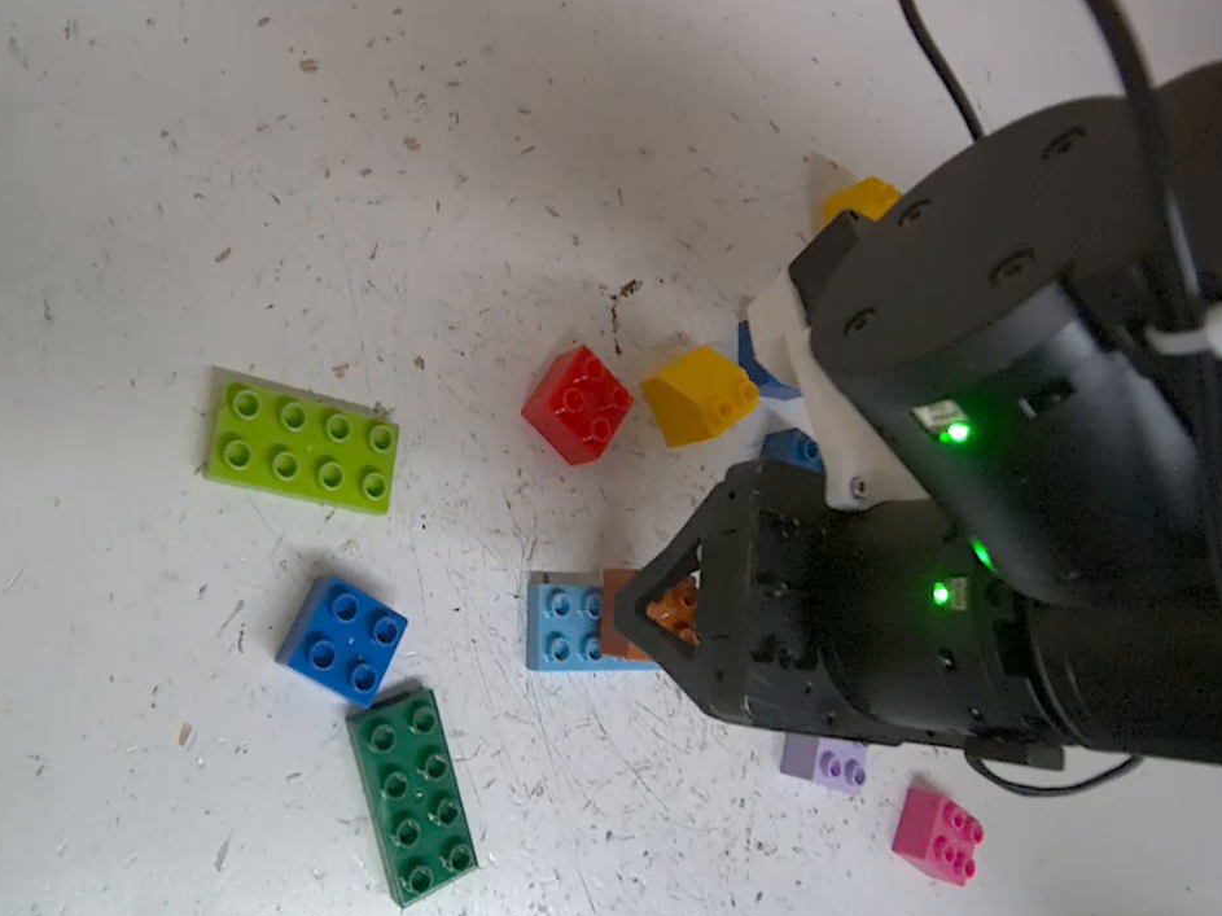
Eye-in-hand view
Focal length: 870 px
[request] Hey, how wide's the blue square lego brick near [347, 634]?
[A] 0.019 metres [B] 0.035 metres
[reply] [B]
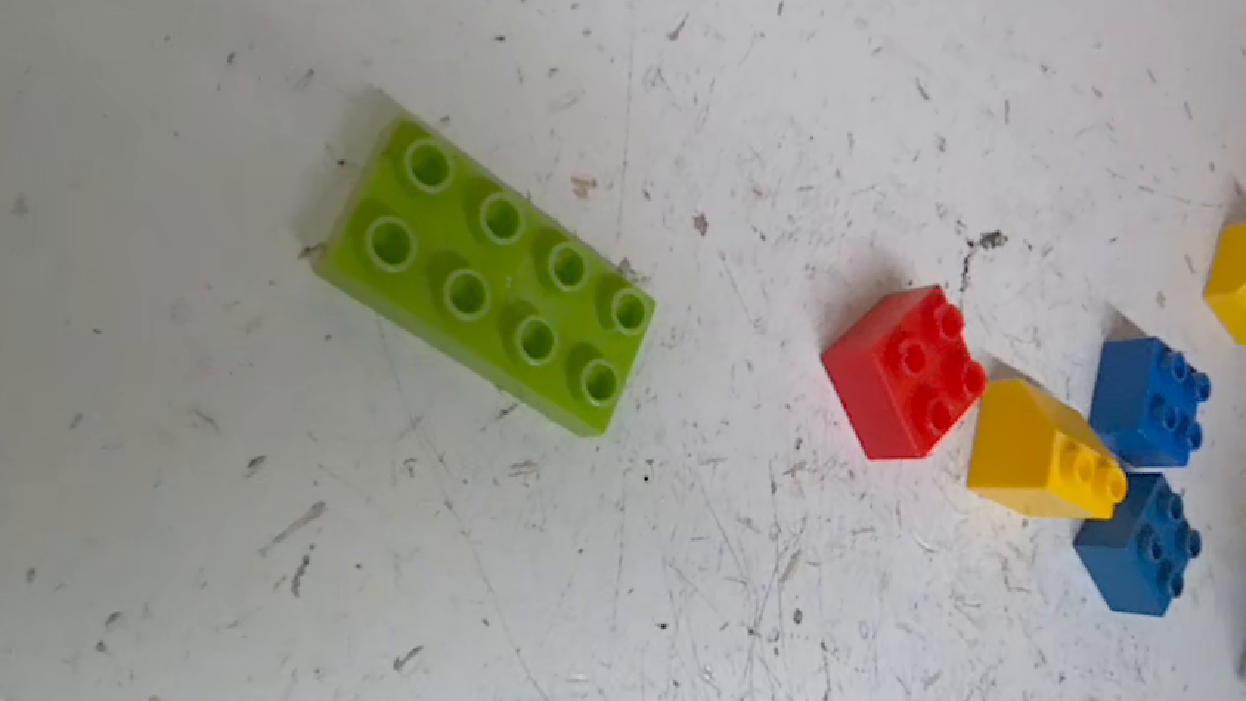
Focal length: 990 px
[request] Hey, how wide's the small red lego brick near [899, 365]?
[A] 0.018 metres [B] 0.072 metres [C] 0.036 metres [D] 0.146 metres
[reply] [C]
